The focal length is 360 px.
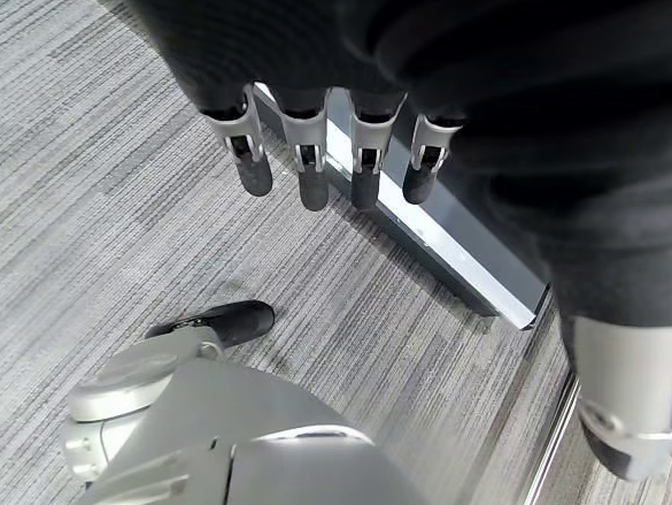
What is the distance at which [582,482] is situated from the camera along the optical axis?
2.235 ft

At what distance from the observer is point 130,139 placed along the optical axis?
58.1 cm

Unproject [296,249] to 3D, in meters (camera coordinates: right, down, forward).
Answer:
(-0.066, -0.005, 0.616)

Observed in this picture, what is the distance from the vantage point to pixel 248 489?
8.8 centimetres

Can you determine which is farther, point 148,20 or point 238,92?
point 238,92

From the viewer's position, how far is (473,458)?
62.2 centimetres

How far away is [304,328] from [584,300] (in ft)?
1.81

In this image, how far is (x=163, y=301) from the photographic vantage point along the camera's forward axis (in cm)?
55.1

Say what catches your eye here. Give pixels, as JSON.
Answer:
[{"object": "grey carpet", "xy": [78, 197]}]

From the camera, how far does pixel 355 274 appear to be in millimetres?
634

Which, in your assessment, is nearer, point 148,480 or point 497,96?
point 497,96

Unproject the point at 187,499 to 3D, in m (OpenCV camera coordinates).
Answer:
(-0.037, 0.061, 0.087)

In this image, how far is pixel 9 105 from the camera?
550mm

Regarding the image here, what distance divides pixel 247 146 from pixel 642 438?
143 millimetres

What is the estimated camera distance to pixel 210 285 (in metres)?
0.57

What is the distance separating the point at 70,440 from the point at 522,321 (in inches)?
22.69

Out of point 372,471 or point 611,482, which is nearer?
point 372,471

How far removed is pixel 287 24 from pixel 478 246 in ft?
1.81
